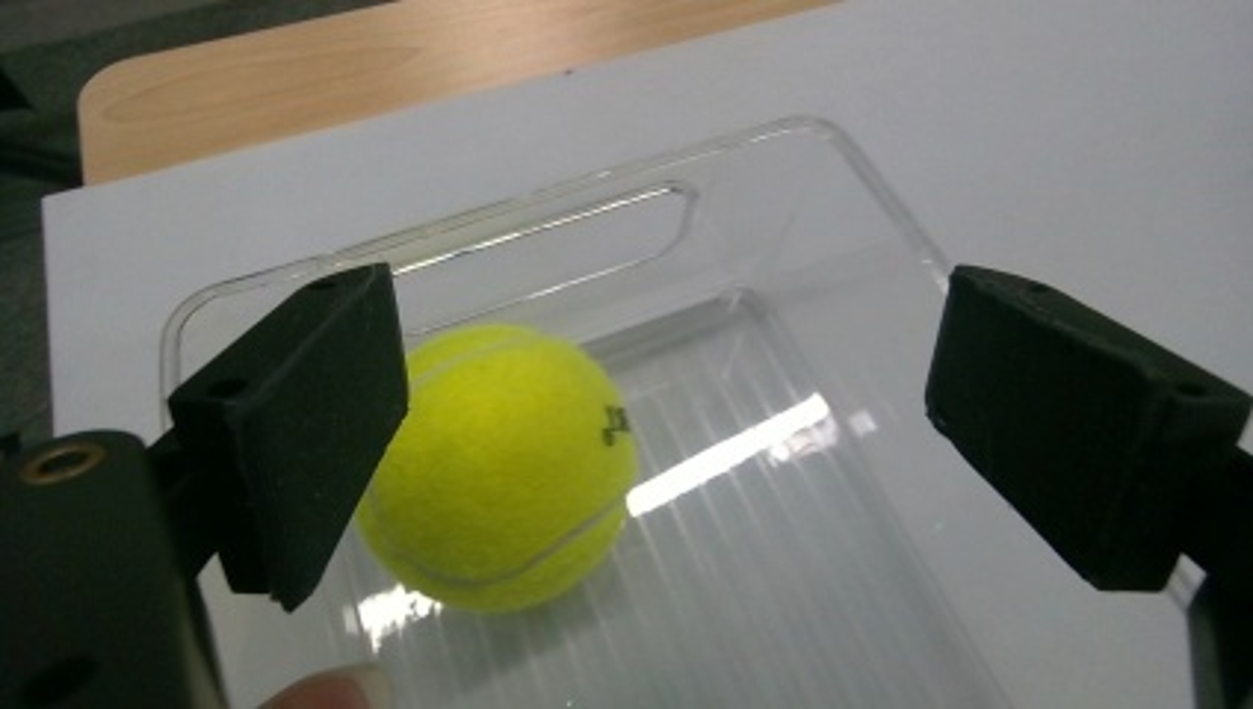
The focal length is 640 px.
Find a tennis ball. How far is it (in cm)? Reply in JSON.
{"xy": [500, 468], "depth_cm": 12.6}
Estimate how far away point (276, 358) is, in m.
0.071
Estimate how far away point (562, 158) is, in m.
0.248
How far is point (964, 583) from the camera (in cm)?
18.1
